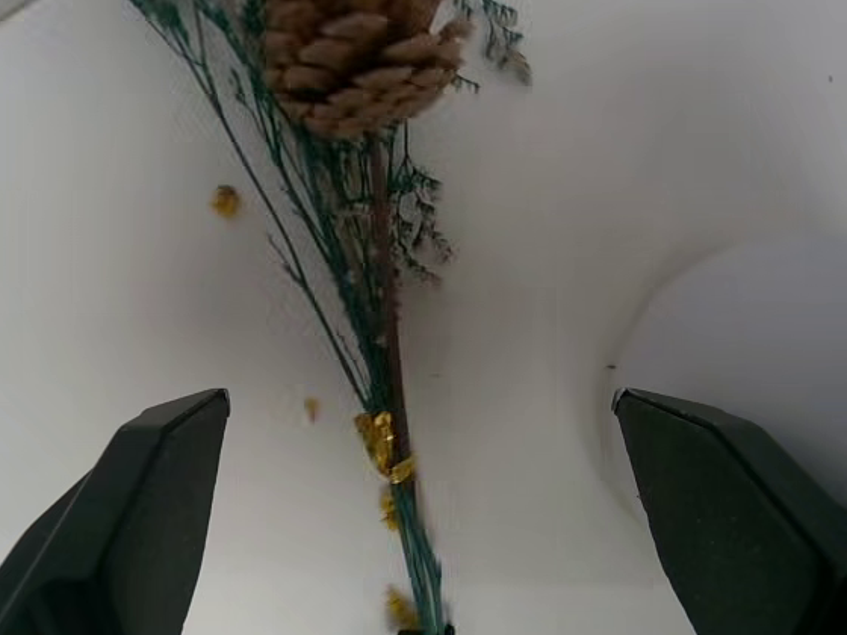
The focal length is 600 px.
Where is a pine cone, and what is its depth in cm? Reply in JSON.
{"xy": [354, 64], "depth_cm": 10.2}
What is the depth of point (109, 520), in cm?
6.3
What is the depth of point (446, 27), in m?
0.111
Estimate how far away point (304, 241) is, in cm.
14.7
